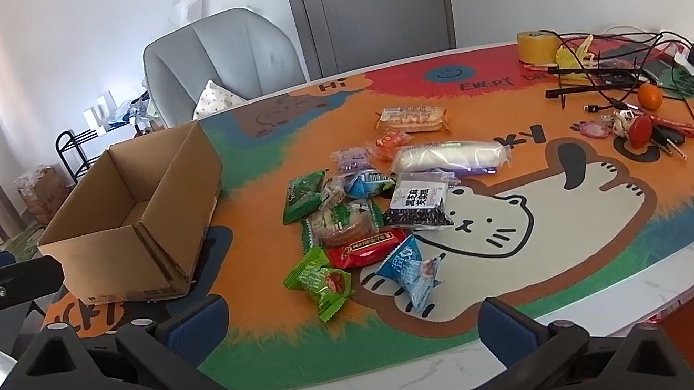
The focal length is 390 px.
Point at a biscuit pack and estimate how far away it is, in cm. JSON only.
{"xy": [414, 119], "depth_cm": 50.3}
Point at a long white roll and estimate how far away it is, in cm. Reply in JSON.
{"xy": [450, 158], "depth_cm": 40.9}
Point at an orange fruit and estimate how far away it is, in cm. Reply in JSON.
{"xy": [650, 96], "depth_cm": 43.6}
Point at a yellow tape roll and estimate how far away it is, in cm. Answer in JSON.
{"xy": [537, 45], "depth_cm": 61.9}
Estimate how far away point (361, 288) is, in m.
0.331
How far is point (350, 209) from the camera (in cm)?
37.9
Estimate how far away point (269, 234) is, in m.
0.413
